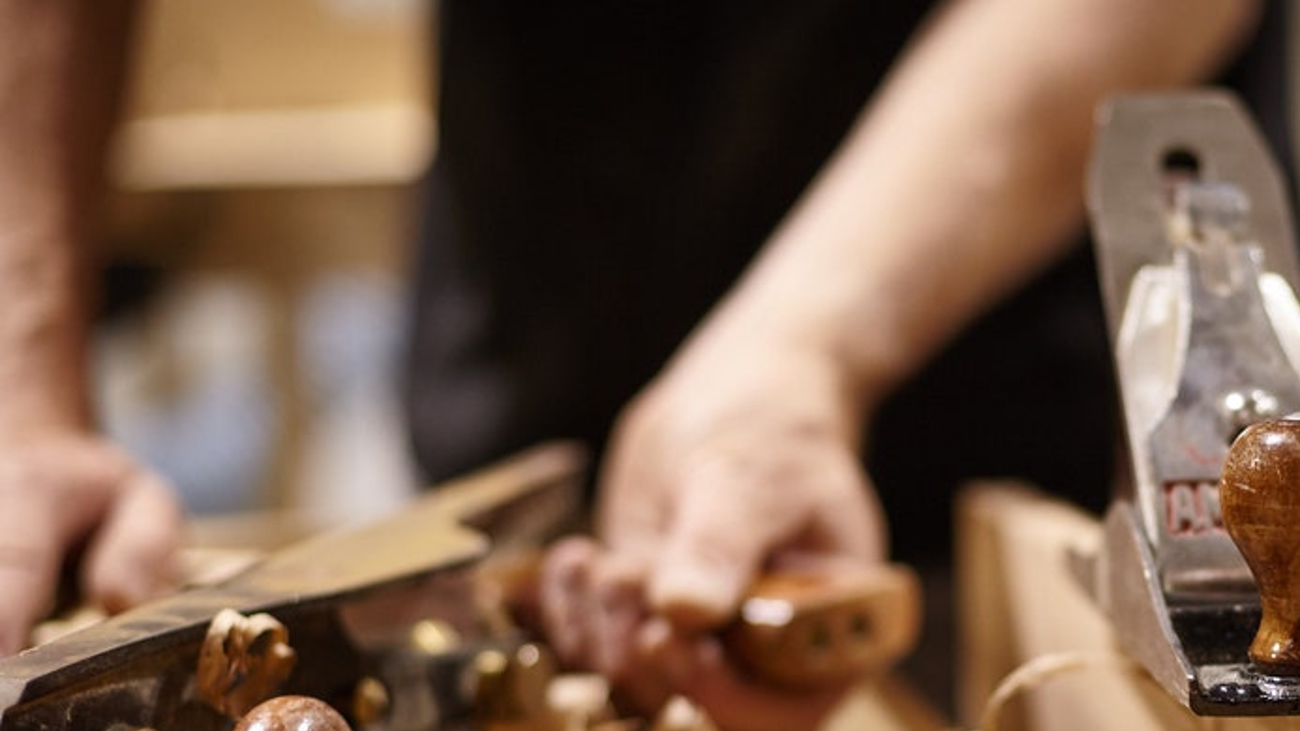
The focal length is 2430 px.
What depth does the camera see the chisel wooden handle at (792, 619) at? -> 68.8 centimeters
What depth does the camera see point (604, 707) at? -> 71.9 centimeters
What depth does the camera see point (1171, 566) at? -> 59.0 centimeters
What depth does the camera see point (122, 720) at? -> 54.1 centimeters
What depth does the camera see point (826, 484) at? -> 75.6 centimeters
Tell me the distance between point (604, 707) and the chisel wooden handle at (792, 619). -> 6.8 centimeters
